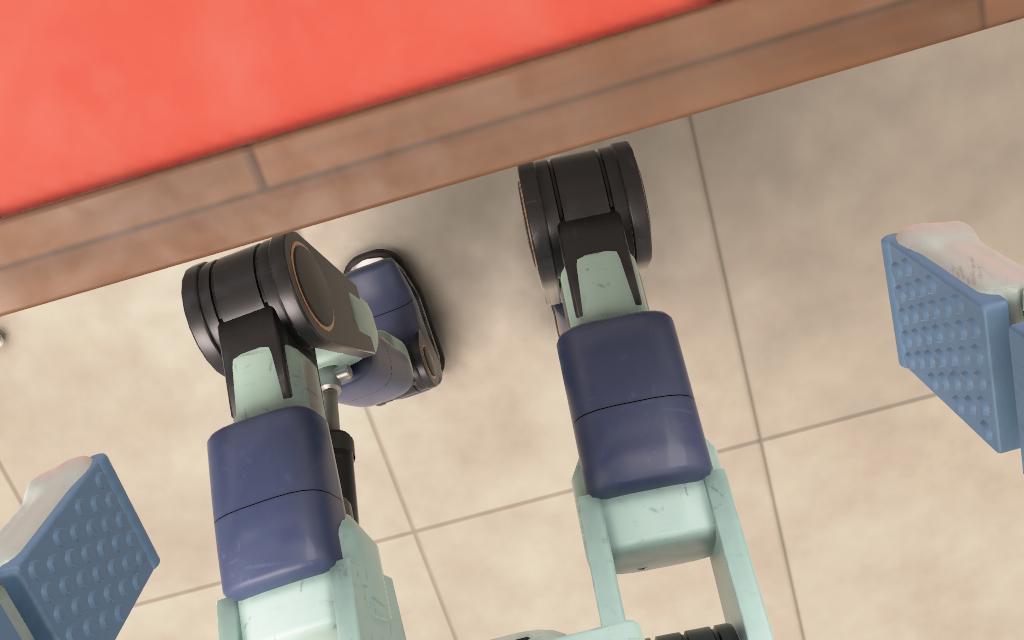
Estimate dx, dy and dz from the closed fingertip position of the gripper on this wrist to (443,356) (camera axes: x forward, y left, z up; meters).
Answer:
(1.085, 0.087, -0.032)

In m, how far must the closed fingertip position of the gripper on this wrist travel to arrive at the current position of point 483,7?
0.26

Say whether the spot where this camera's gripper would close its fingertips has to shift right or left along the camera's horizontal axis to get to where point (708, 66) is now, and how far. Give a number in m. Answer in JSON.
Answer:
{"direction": "right", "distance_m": 0.081}

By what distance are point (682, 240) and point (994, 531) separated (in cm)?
65.2

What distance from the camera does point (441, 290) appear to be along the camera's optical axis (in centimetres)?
123.8

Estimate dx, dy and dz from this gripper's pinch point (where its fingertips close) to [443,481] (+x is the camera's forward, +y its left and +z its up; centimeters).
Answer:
(117.0, 9.3, -20.8)

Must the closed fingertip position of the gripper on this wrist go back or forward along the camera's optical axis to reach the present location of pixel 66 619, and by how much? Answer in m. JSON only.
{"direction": "back", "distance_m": 0.024}

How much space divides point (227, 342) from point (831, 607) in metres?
1.06

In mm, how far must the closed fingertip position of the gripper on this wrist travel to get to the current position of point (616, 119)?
247

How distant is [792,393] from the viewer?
130.6cm

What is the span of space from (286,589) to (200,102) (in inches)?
14.61

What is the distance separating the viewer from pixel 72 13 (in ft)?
1.25

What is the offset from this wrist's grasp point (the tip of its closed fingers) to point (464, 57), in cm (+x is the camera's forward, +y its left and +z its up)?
(22.0, 1.7, 12.1)

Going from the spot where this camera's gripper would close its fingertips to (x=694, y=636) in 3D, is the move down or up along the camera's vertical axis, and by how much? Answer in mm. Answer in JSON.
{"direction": "down", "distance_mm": 182}

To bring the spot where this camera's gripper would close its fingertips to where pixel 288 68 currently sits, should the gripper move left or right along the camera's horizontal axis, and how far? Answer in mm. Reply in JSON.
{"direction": "left", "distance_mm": 88}

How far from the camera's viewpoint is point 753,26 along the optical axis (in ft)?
1.26

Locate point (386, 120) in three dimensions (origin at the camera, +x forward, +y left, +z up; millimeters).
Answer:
(393, 51, 81)

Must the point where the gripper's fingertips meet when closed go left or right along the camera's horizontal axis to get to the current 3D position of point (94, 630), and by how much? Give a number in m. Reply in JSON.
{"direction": "left", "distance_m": 0.064}

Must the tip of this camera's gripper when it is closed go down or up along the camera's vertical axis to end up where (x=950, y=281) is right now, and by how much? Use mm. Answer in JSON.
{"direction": "up", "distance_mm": 21}

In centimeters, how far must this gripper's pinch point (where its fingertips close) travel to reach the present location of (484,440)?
115.8
